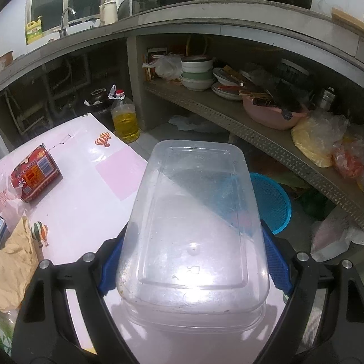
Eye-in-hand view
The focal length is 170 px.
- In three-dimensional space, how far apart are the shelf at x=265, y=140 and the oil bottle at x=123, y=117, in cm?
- Around 82.5 centimeters
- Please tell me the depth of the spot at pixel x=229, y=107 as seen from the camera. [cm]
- Around 62.4 centimeters
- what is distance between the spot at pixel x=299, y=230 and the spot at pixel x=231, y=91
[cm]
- Around 69.9 centimeters
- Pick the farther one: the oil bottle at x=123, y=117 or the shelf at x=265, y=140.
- The oil bottle
